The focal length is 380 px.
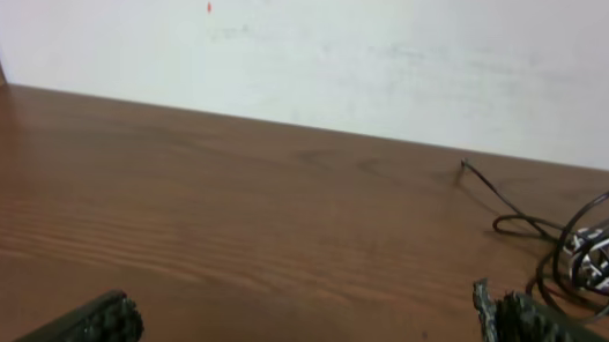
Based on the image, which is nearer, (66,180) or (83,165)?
(66,180)

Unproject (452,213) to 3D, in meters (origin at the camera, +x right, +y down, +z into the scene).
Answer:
(0.189, 0.054, 0.470)

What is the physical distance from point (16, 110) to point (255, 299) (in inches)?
20.01

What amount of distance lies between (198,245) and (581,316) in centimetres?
38.4

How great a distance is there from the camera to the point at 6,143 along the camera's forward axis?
500 mm

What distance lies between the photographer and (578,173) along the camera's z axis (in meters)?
0.599

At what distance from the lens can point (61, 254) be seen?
0.354m

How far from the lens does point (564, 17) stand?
517 mm

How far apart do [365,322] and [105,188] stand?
328 mm

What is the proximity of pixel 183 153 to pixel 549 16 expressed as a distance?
0.549 m

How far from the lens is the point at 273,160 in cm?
53.5

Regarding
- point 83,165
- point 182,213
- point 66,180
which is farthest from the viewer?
point 83,165

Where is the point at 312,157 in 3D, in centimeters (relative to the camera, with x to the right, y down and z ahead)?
(1.3, -1.9, 55.3)

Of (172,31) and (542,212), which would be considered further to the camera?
(172,31)

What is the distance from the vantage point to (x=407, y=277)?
0.370m

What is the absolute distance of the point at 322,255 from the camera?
38.5 cm

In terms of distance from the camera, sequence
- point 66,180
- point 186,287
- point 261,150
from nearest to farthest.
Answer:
point 186,287 < point 66,180 < point 261,150

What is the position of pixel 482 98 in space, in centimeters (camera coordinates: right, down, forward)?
(28.2, -11.4, 58.5)

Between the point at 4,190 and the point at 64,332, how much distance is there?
0.452 meters

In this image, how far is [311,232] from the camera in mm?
414

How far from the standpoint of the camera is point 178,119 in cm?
60.8

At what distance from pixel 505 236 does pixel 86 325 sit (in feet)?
1.535

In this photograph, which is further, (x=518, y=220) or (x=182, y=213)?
(x=518, y=220)
